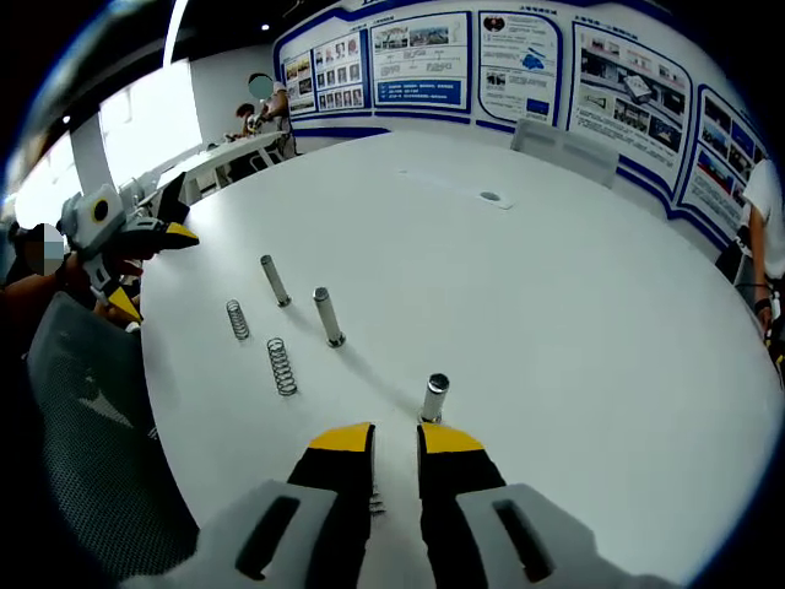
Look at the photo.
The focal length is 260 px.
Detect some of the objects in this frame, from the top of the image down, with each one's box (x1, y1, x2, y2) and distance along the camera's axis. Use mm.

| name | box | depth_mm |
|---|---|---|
| white plastic chair | [510, 119, 618, 188] | 623 |
| white rectangular table | [157, 131, 282, 206] | 1279 |
| silver metal pin | [260, 255, 292, 307] | 212 |
| silver metal pin | [313, 287, 346, 347] | 212 |
| metal coil spring | [226, 299, 250, 340] | 227 |
| metal coil spring | [266, 337, 298, 396] | 192 |
| silver metal pin | [419, 373, 450, 423] | 128 |
| metal coil spring | [369, 483, 386, 518] | 126 |

